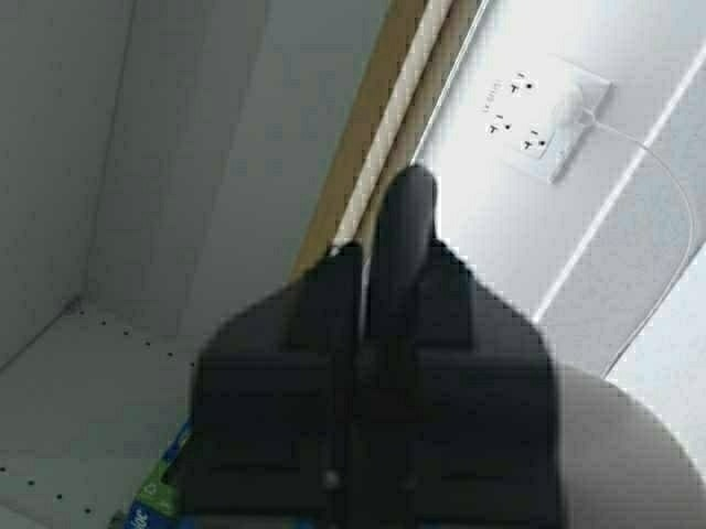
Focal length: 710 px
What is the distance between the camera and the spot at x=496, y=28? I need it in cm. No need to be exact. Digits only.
62
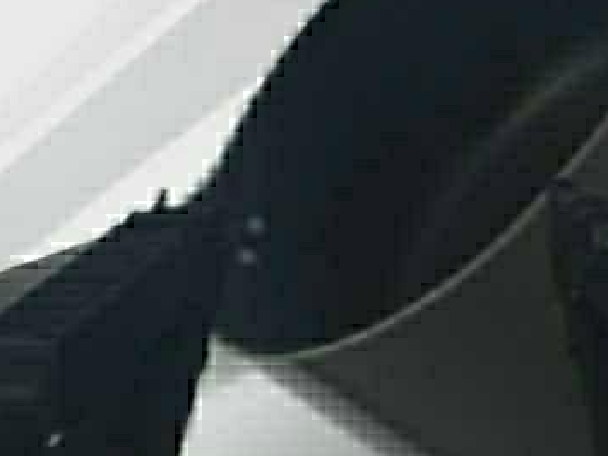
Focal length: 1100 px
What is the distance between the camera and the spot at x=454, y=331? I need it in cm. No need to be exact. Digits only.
34
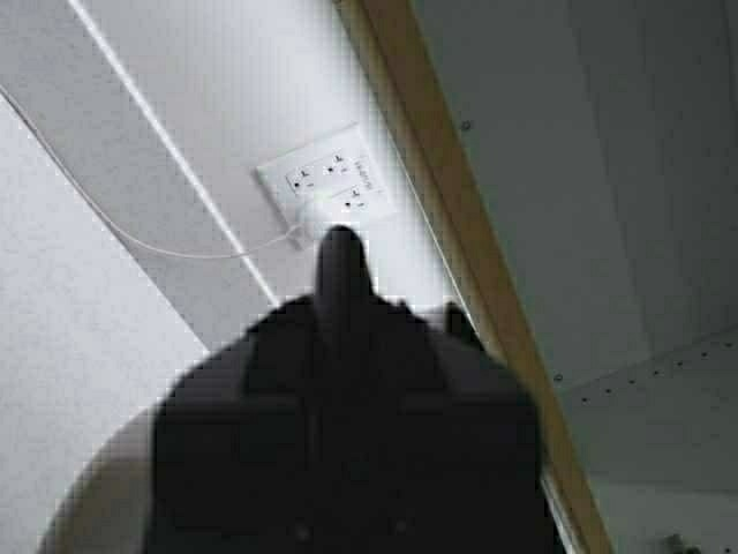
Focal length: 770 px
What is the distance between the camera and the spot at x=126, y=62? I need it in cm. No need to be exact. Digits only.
65
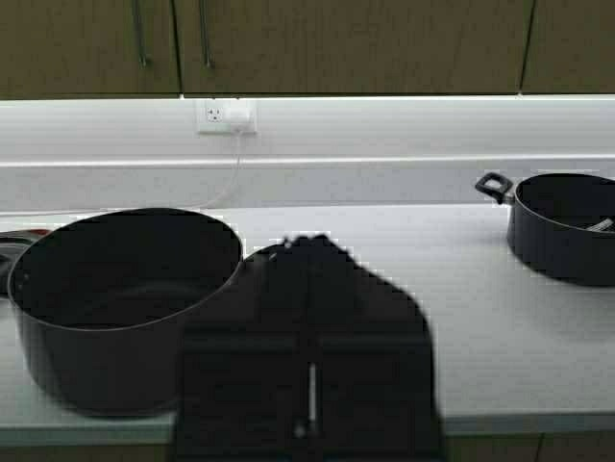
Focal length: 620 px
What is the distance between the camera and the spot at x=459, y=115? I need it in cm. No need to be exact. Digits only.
110
